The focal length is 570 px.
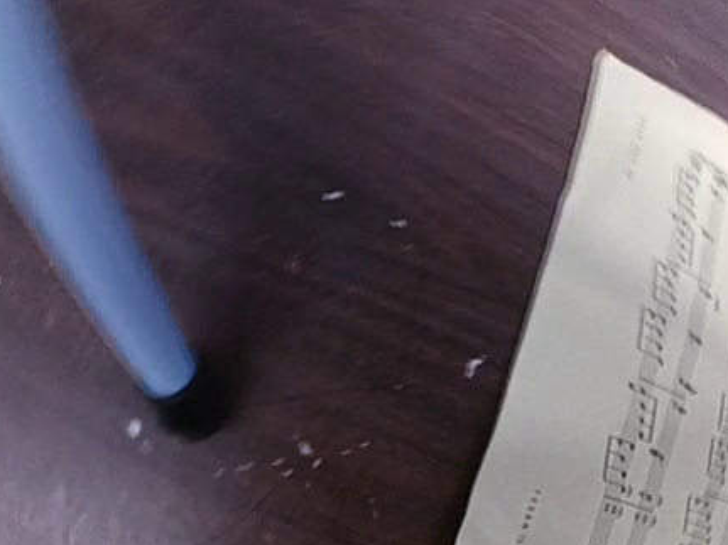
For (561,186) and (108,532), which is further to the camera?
(561,186)

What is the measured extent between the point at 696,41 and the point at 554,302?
0.506 feet

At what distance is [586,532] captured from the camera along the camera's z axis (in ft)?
0.54

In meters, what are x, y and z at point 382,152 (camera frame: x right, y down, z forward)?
(0.006, -0.038, 0.179)

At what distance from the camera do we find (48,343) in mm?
150

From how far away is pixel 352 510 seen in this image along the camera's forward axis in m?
0.15

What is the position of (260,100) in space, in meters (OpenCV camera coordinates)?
(-0.033, -0.055, 0.176)

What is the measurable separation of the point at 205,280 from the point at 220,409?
37 millimetres

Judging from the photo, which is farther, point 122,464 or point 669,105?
point 669,105

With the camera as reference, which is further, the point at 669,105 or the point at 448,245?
the point at 669,105

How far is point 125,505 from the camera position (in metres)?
0.14

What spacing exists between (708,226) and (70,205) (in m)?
0.21

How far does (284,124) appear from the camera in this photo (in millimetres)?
175

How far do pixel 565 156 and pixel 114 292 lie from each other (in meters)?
0.15

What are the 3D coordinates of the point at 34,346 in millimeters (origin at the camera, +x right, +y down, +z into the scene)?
(-97, 21, 149)

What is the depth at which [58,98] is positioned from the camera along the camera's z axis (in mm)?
73

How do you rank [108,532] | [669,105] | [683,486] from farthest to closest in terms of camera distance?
[669,105] → [683,486] → [108,532]

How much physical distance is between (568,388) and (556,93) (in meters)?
0.11

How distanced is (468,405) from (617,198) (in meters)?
0.09

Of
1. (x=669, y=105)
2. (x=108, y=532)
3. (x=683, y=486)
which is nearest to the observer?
(x=108, y=532)

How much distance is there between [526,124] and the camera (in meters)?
0.19

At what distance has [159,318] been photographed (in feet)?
0.37

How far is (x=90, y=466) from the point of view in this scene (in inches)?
5.70
